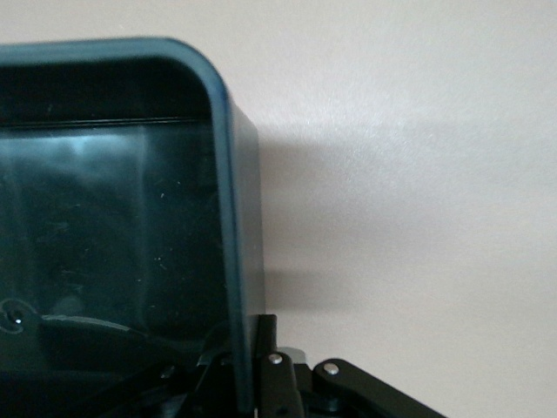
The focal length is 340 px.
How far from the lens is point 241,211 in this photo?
8.5 cm

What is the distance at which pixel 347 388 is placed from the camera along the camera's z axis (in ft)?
0.325

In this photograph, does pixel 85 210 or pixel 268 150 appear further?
pixel 268 150

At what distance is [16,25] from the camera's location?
0.210 metres

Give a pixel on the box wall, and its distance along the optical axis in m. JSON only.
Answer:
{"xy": [229, 218], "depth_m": 0.081}

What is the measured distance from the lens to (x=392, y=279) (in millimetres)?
229

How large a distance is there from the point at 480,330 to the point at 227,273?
0.223 meters

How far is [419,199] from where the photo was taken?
220 millimetres

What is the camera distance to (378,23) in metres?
0.203

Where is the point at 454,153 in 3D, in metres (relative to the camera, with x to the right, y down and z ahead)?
(0.111, -0.036, 0.214)

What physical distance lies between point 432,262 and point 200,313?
6.05 inches

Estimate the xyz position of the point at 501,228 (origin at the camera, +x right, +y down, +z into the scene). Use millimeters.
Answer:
(146, 12, 221)

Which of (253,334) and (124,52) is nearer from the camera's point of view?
(124,52)

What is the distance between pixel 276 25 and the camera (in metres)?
0.205

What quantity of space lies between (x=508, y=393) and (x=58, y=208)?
1.054ft

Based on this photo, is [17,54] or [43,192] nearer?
[17,54]

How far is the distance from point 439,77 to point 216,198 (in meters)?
0.155

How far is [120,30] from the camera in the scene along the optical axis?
0.209 metres
